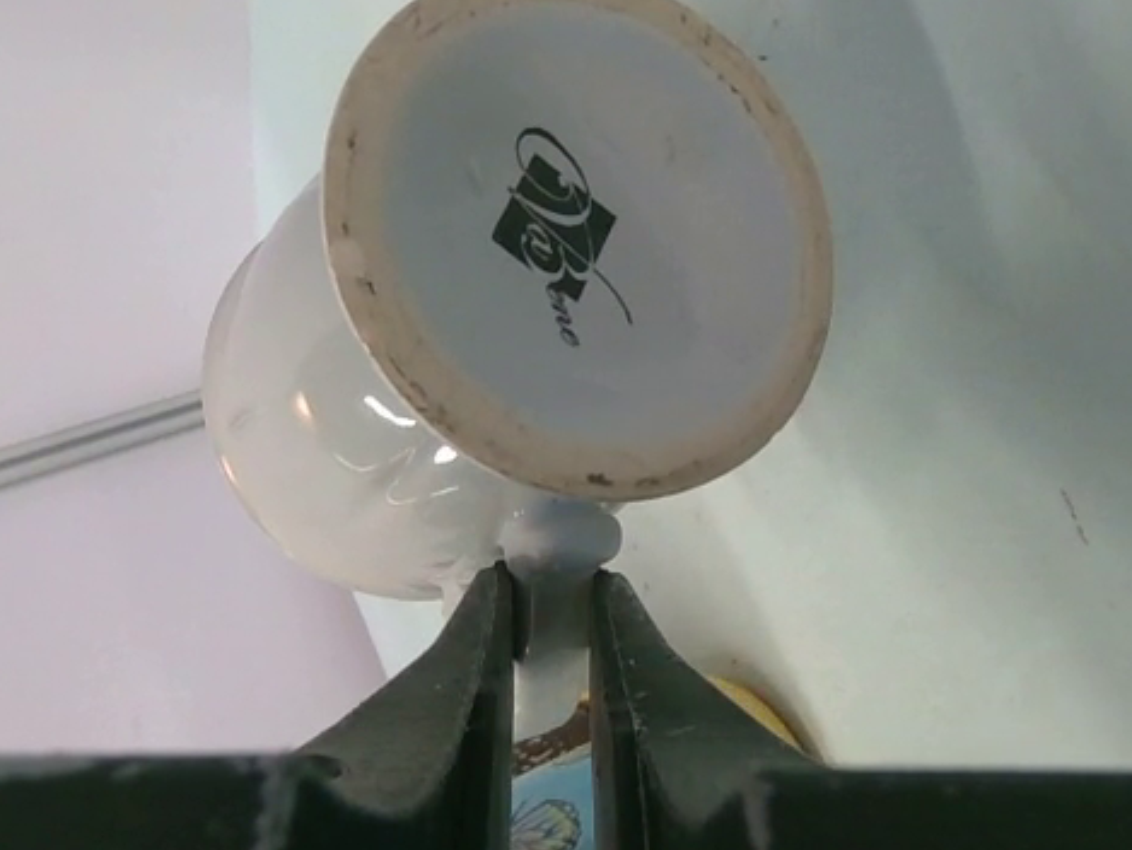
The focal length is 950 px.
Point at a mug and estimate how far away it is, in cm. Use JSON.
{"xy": [534, 312], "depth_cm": 12.4}
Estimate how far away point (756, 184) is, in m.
0.137
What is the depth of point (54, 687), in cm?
85.9
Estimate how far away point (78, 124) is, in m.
0.548
